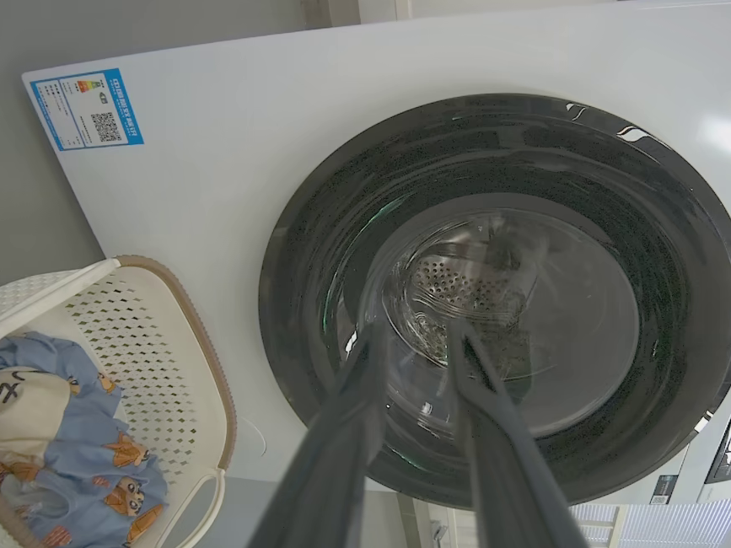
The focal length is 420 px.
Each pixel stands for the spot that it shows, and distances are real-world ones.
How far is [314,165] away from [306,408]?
25.9 cm

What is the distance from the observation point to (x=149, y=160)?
394mm

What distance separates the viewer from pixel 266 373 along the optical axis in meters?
0.511

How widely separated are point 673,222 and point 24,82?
550mm

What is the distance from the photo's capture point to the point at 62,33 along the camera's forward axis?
17.16 inches

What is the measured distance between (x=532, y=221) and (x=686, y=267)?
12.9 cm

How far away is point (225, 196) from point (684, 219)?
1.237ft

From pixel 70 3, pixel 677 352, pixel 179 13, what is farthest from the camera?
pixel 179 13

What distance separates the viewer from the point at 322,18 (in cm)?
78.1

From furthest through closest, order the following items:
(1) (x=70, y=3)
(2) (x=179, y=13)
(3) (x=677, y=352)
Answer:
(2) (x=179, y=13) > (1) (x=70, y=3) > (3) (x=677, y=352)

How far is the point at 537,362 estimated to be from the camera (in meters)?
0.447

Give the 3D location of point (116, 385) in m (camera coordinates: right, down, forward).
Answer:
(-0.268, 0.121, 0.495)

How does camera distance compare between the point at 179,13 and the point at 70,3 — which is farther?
the point at 179,13

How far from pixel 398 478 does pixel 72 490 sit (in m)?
0.301

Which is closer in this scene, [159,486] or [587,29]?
[587,29]

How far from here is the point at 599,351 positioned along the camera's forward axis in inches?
15.74

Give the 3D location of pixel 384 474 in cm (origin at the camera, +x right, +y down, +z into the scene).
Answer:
(2.2, 22.8, 48.1)

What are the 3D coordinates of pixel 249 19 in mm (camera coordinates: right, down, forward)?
(-193, -424, 705)

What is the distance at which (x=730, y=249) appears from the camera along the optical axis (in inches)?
10.50

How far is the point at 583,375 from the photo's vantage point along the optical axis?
1.374 ft

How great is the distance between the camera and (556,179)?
0.974 feet

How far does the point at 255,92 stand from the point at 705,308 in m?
0.403

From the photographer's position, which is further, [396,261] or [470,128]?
[396,261]
